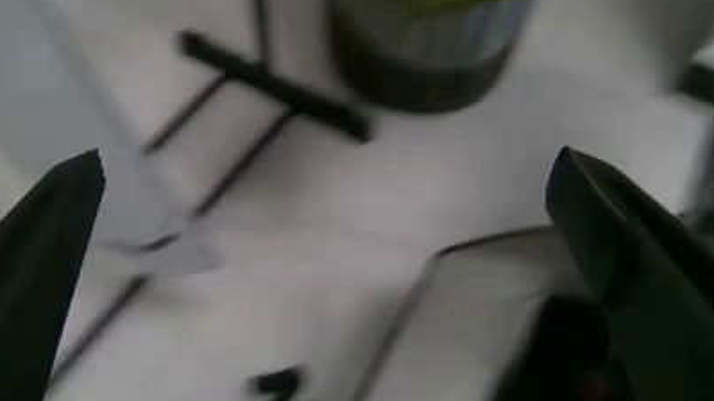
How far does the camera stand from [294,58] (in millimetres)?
1010

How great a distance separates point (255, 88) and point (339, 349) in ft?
1.505

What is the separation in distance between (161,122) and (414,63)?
1.391ft

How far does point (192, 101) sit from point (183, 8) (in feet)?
0.810

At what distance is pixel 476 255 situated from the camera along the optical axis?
57.5cm

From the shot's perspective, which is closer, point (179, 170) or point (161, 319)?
point (161, 319)

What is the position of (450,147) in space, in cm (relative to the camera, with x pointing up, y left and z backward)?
(8.4, -14.4, -95.1)

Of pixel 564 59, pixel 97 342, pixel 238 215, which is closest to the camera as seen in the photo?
pixel 97 342

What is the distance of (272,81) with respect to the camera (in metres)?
0.944

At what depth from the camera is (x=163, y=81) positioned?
0.985 m

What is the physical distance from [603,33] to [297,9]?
0.553m

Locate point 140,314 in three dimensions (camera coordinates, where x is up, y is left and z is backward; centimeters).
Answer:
(-15.2, 28.8, -74.2)

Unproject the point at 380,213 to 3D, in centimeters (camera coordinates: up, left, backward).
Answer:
(-2.0, -3.1, -88.0)

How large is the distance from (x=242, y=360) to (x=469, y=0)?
50.6cm

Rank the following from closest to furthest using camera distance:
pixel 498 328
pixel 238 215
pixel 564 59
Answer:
1. pixel 498 328
2. pixel 238 215
3. pixel 564 59

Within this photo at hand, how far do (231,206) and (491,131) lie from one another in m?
0.436

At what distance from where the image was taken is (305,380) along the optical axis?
29.34 inches

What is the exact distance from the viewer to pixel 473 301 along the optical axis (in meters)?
0.549

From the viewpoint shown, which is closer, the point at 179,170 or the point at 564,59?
the point at 179,170

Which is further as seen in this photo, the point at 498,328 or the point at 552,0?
the point at 552,0

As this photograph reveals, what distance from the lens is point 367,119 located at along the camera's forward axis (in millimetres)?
934

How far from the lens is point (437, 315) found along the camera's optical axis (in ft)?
1.767

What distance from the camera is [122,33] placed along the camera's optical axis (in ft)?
3.430
